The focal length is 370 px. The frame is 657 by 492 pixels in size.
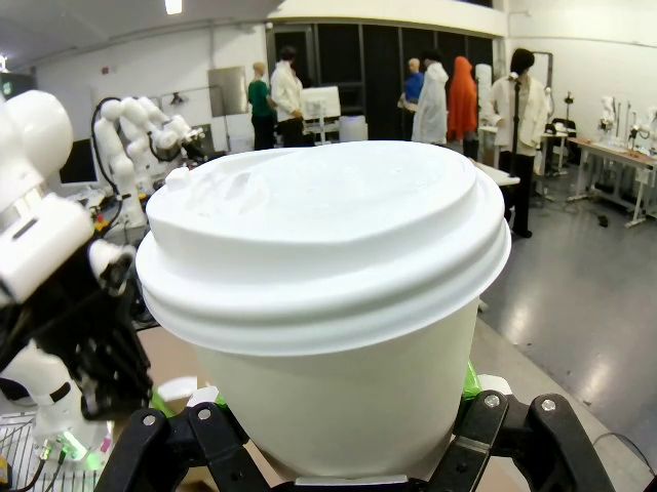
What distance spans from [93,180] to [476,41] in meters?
7.248

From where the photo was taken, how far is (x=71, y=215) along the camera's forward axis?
18.0 cm

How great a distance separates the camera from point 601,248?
294.0cm

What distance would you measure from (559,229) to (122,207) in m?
3.892

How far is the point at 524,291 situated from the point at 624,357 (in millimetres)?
933

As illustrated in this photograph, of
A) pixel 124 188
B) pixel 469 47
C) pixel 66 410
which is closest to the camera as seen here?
pixel 66 410

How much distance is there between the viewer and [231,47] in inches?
208.03

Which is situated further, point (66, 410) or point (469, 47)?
point (469, 47)

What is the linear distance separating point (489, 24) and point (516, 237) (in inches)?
206.23

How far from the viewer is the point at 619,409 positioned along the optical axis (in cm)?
140.2

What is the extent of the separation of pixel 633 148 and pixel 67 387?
17.344 feet

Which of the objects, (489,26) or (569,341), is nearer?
(569,341)

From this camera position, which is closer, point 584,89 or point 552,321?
point 552,321

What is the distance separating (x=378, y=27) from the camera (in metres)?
5.672

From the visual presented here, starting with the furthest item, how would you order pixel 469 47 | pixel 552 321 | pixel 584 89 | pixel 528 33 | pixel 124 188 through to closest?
pixel 469 47, pixel 528 33, pixel 584 89, pixel 552 321, pixel 124 188

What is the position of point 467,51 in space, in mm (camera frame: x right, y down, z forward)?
(2767, -4040, 6359)

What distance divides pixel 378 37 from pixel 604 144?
4148 mm

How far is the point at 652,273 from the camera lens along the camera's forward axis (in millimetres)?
2463

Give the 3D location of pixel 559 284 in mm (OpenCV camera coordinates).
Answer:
(1789, 240, 2511)

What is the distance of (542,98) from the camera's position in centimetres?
254.7

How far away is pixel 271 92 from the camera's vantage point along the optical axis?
154.12 inches

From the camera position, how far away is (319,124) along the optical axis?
504.1 centimetres

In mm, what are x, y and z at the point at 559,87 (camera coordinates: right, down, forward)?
(3855, -2775, 4961)
